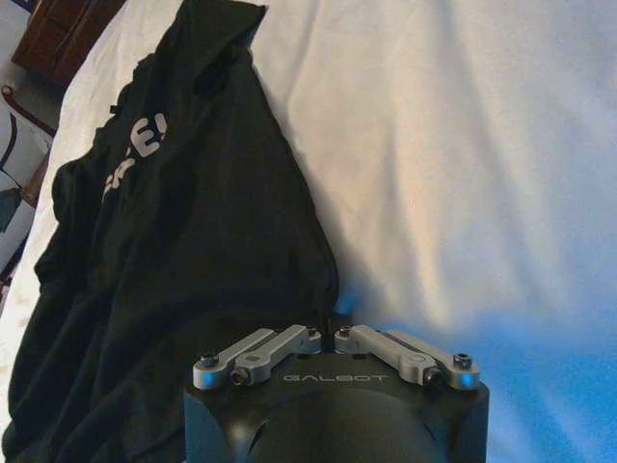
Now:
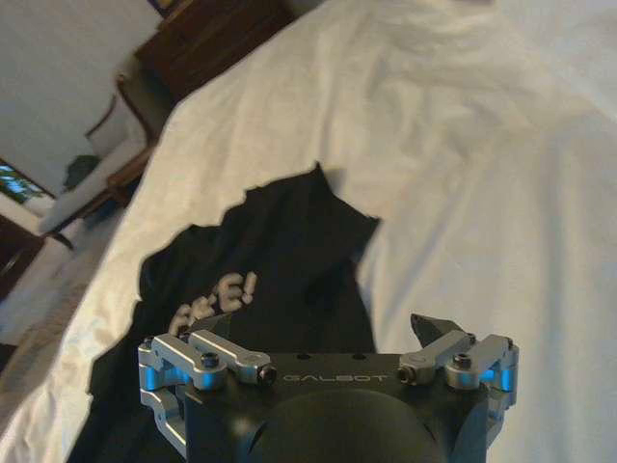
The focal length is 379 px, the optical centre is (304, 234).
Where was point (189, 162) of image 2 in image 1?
[80, 124]
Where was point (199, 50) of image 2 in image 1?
[83, 36]
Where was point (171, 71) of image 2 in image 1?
[61, 69]
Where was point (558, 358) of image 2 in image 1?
[462, 46]
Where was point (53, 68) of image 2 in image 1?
out of view
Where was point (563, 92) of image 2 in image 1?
out of view
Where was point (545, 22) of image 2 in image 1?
out of view
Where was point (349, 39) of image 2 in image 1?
out of view
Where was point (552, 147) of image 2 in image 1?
out of view
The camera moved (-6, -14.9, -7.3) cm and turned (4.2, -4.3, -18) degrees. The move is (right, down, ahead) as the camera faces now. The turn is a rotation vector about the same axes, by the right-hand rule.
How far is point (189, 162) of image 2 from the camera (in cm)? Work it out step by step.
Same point in image 1: (80, 124)
Lens distortion: small
Without the rotation = (80, 124) rotated by (-4.2, 4.3, 18) degrees = (158, 101)
Shift in y = 101 - 162 = -61 px
Pixels from centre = 101 - 234 = -133 px
Depth = (focal length * move down - pixels from centre * move ahead) / shift = (379 * (-14.9) - (-133) * (-7.3)) / (-61) = (-5647.1 - 970.9) / (-61) = -6618 / (-61) = 108.5 cm
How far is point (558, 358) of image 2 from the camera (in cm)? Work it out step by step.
Same point in image 1: (462, 46)
Lens distortion: small
Without the rotation = (462, 46) rotated by (-4.2, 4.3, 18) degrees = (539, 135)
Shift in y = 135 - 358 = -223 px
Pixels from centre = 135 - 234 = -99 px
Depth = (focal length * move down - pixels from centre * move ahead) / shift = (379 * (-14.9) - (-99) * (-7.3)) / (-223) = (-5647.1 - 722.7) / (-223) = -6369.8 / (-223) = 28.6 cm
